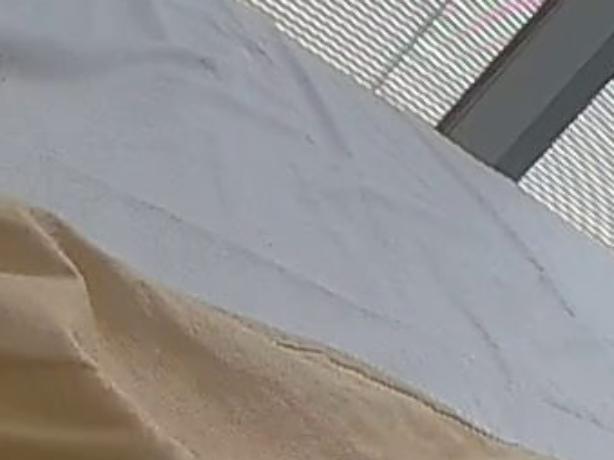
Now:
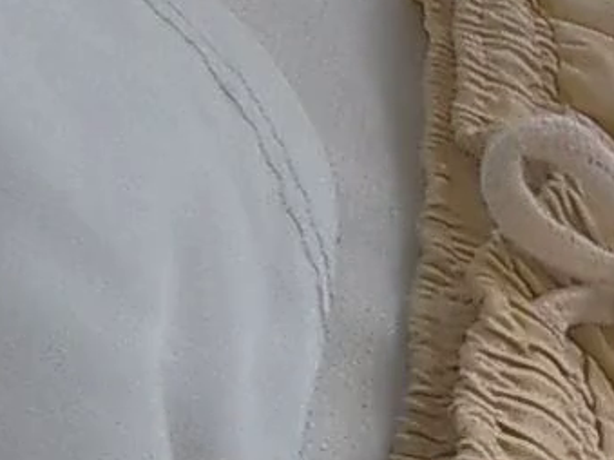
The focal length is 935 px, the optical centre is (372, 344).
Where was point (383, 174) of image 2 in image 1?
out of view
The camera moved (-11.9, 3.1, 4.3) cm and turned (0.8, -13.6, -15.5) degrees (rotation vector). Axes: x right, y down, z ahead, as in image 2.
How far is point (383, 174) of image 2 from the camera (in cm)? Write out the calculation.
In image 1: out of view, so can't triangulate
Estimated depth ≈ 18.8 cm
